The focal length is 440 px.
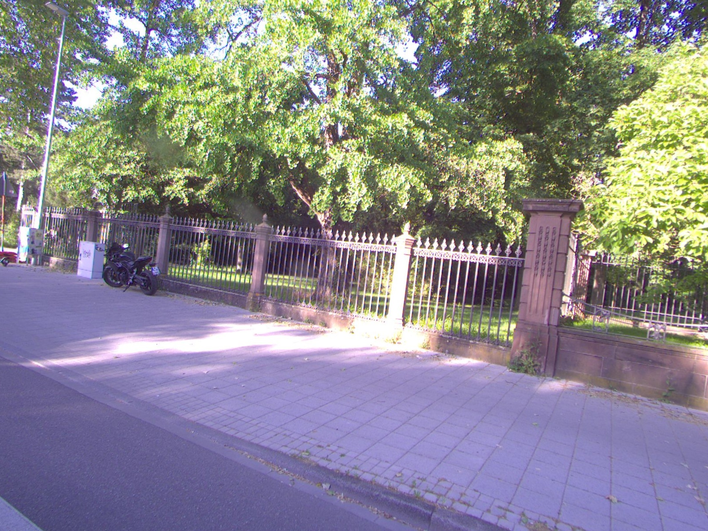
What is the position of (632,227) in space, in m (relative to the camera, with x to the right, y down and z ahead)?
(3.39, -0.44, 5.33)

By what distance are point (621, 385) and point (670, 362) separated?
702 millimetres

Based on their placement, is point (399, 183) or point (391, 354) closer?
point (391, 354)

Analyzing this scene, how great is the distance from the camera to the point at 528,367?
6.99 m

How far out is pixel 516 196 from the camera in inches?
509

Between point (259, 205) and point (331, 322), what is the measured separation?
2039 cm

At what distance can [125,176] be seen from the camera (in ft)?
53.3

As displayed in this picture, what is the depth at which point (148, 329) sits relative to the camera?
751 centimetres

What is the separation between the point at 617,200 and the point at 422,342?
3828 millimetres

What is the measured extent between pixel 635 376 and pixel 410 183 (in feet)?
16.5

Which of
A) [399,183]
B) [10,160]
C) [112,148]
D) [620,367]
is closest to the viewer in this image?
[620,367]

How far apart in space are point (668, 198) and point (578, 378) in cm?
290

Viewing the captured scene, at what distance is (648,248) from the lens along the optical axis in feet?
18.3

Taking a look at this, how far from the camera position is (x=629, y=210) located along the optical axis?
571 centimetres

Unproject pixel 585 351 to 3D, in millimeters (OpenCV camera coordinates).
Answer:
(3582, 1286, 6738)

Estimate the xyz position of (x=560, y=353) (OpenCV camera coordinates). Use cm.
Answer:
(326, 134, 688)

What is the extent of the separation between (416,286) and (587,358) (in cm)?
309

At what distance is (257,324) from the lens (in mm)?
8829

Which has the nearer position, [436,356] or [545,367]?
[545,367]

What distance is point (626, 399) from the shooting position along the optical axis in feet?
19.8

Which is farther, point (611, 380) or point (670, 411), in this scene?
point (611, 380)

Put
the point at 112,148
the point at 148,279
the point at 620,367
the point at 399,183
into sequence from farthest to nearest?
the point at 112,148 → the point at 148,279 → the point at 399,183 → the point at 620,367

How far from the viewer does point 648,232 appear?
543 centimetres
